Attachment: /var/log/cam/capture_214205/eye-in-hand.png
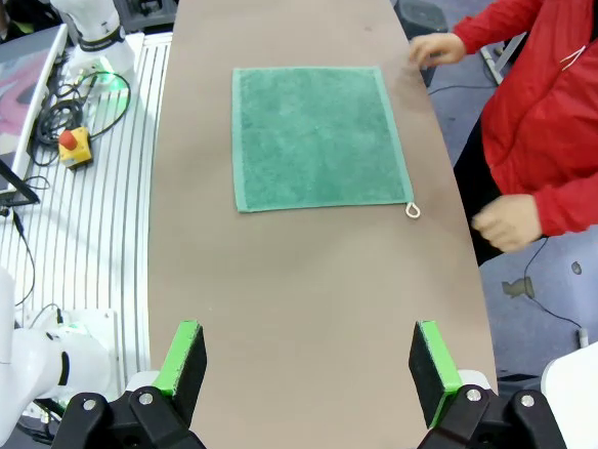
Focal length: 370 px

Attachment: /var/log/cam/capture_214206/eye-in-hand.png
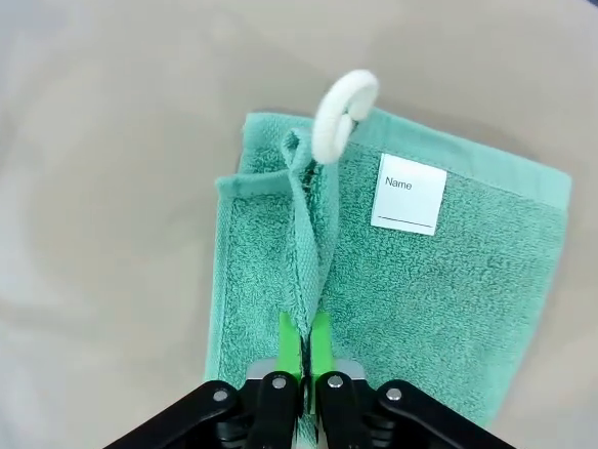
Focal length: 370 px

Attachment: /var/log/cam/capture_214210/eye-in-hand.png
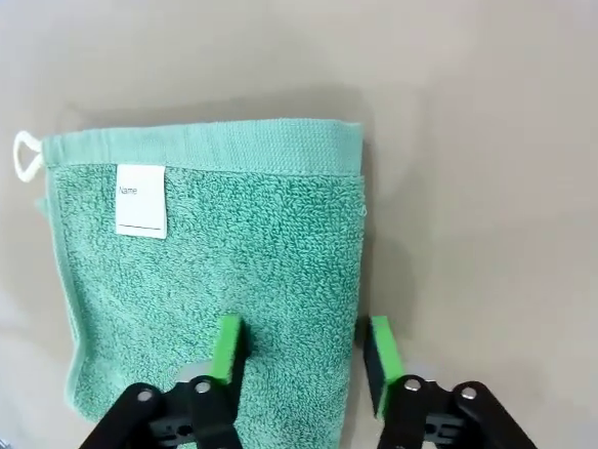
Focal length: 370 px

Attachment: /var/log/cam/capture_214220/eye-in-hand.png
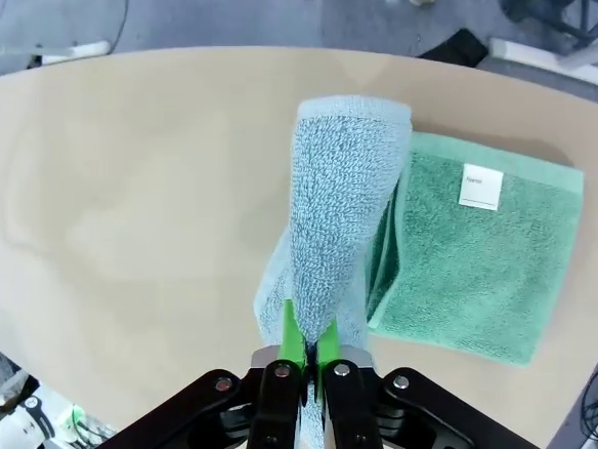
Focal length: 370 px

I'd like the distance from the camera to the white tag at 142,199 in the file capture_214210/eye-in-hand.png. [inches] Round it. About 6 inches.
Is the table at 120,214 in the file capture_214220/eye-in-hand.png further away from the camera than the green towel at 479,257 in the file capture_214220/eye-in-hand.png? yes
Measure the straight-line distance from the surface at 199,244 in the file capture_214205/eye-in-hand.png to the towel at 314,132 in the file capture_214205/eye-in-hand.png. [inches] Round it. Estimated: 12 inches.
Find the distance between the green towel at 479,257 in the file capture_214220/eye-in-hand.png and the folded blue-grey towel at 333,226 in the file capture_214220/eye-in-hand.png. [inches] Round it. Close to 8 inches.
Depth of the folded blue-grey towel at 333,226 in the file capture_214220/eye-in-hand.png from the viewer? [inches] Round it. It's roughly 5 inches from the lens.
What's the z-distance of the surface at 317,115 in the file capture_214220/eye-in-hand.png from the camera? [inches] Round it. Around 5 inches.
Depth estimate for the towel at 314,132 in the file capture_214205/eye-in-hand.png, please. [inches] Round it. Close to 29 inches.
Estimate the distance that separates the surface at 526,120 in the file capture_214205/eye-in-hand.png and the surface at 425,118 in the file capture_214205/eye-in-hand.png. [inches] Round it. Somewhere around 9 inches.
